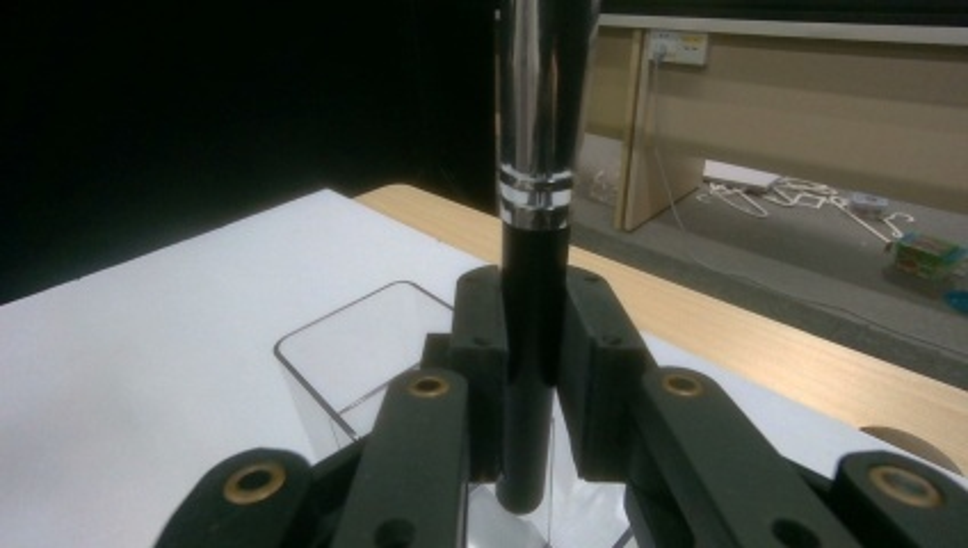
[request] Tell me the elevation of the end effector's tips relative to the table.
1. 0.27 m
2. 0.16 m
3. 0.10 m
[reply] 2.
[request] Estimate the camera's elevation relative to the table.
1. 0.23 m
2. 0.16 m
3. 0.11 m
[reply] 1.
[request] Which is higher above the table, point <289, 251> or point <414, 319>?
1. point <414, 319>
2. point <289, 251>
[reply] 1.
